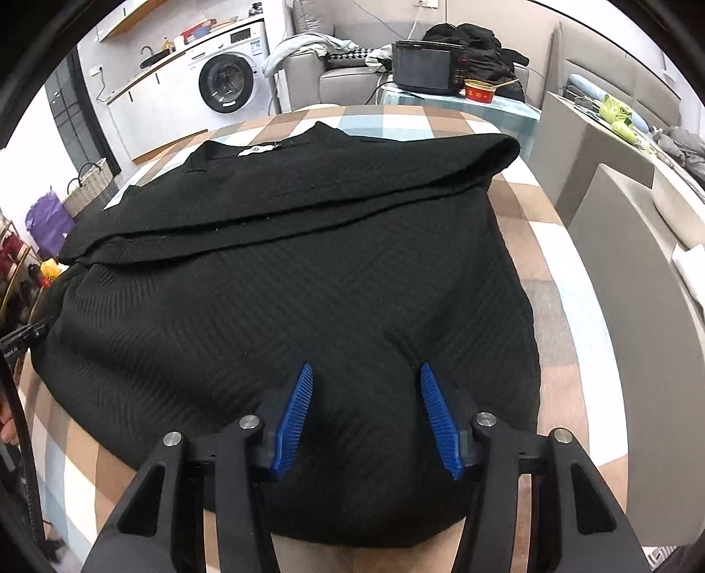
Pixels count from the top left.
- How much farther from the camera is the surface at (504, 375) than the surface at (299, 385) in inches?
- About 0.8 inches.
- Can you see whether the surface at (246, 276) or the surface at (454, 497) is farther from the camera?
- The surface at (246, 276).
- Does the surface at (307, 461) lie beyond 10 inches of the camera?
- No.
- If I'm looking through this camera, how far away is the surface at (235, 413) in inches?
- About 4.5 inches.
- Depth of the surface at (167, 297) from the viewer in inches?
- About 6.2 inches.
